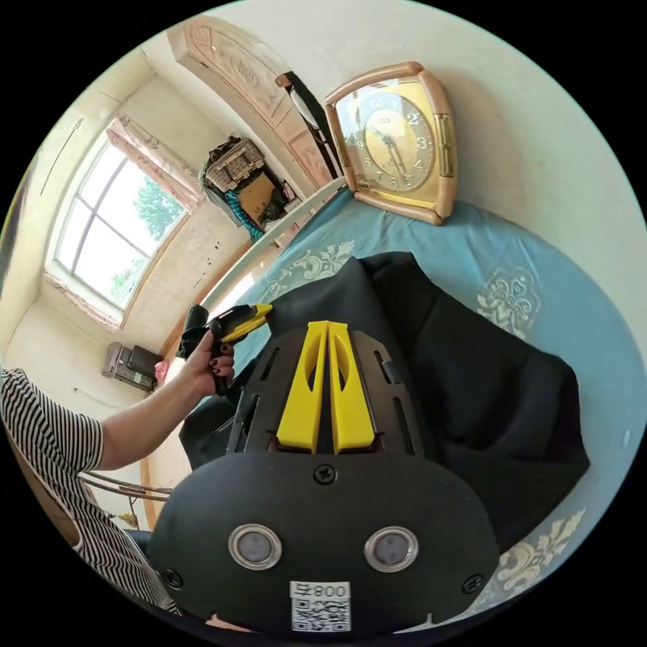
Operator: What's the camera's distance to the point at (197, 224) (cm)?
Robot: about 206.6 cm
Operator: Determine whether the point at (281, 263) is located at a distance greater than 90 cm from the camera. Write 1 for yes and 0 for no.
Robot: 0
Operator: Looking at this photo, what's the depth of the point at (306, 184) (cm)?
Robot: about 147.1 cm
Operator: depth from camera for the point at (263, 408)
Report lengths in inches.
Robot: about 2.6 in
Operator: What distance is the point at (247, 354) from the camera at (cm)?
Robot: about 52.1 cm
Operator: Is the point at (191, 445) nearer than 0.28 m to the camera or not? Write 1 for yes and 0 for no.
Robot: 0
